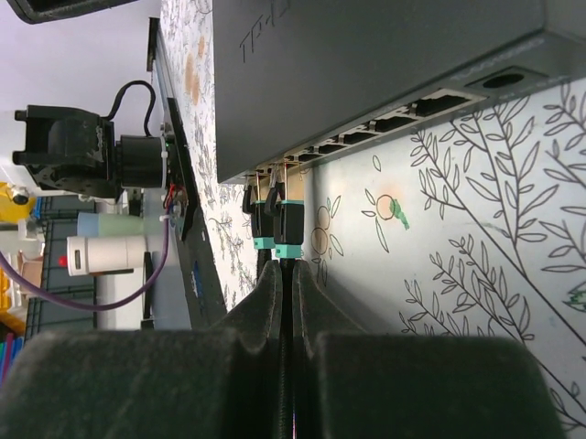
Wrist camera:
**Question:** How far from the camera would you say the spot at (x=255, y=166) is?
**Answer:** 0.14 metres

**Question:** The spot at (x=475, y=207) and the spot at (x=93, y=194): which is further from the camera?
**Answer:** the spot at (x=93, y=194)

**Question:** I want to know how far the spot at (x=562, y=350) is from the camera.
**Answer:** 0.07 metres

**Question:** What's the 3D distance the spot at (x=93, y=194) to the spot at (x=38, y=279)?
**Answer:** 2.29 metres

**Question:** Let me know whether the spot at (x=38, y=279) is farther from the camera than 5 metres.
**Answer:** no

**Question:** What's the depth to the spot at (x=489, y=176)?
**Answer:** 0.08 metres

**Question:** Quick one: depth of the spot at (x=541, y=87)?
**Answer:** 0.07 metres

